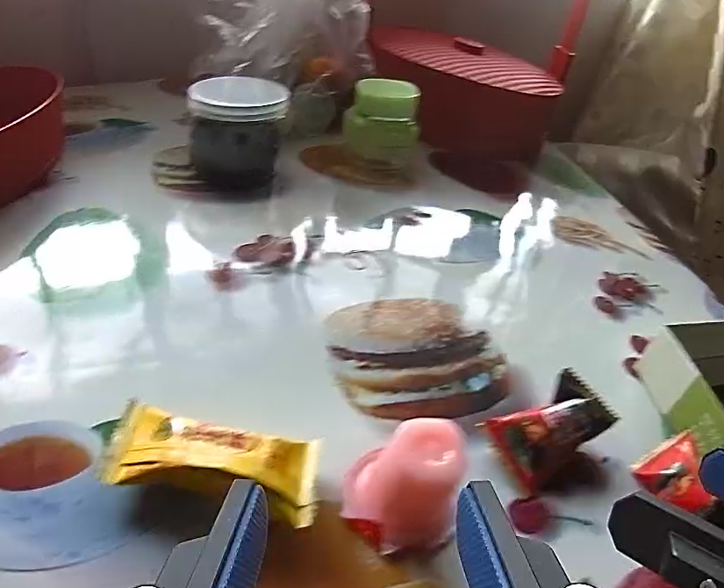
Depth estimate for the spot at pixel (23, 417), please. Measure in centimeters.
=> 19.2 cm.
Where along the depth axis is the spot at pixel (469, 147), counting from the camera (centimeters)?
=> 47.9 cm.
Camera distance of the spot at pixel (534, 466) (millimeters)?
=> 216 mm.
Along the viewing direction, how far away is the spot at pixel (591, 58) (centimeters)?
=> 73.3 cm.
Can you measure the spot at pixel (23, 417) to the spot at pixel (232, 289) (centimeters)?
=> 12.6 cm.
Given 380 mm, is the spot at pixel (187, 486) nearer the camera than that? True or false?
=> True.
